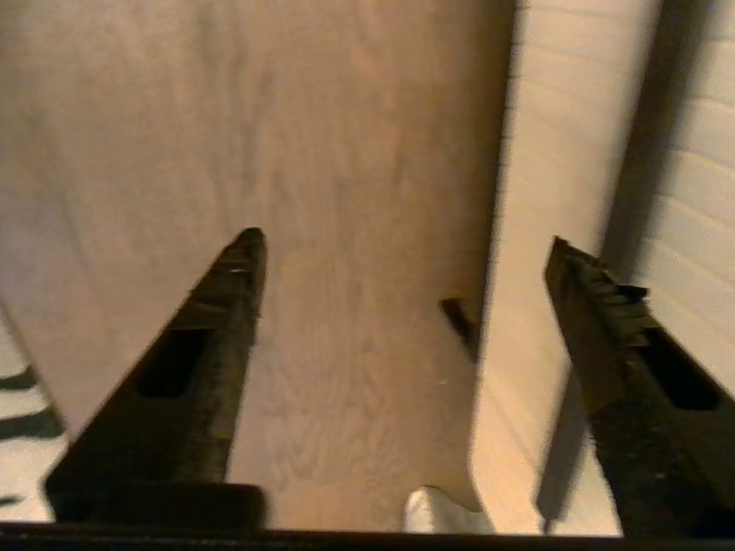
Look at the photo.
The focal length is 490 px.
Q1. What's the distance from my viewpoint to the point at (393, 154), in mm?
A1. 477 mm

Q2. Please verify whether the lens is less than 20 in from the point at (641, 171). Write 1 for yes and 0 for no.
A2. 1

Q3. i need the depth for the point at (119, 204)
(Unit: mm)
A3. 438 mm

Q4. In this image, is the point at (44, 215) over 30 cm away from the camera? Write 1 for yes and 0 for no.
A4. 1

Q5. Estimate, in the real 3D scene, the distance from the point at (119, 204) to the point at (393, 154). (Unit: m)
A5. 0.26 m

